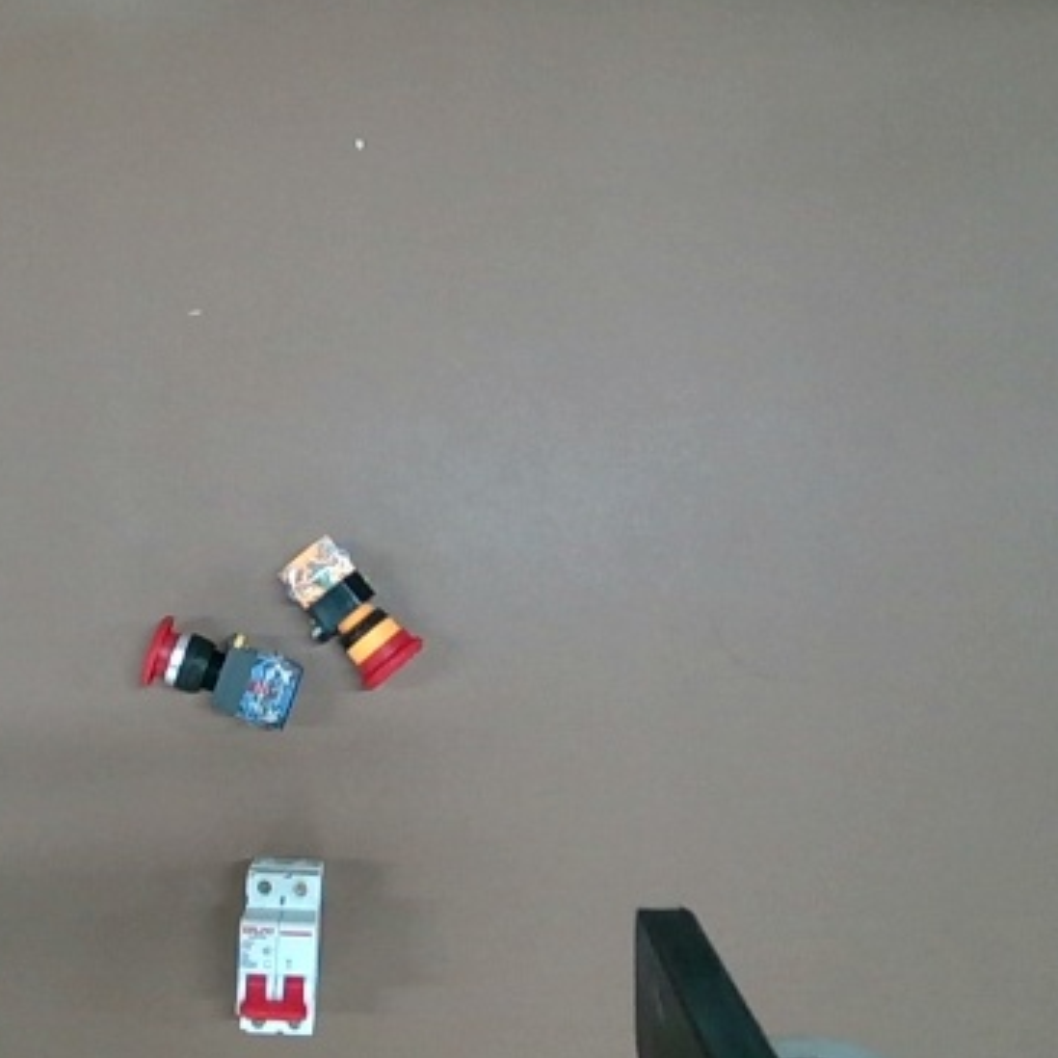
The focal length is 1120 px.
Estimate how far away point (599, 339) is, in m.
0.602
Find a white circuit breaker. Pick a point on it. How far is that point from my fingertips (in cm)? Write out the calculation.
Where the fingertips would meet: pixel (305, 931), depth ~ 16.4 cm
White circuit breaker: pixel (278, 932), depth ~ 52.0 cm
Ahead = object depth - fingertip depth = 52.0 - 16.4 = 35.6 cm
Right of the fingertips ~ -3.6 cm
Down from the fingertips ~ 13.0 cm
Total distance = sqrt(ahead**2 + right**2 + down**2) = sqrt(35.6**2 + (-3.6)**2 + 13.0**2) = 38.1 cm
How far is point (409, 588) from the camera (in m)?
0.593
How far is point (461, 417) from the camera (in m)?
0.599
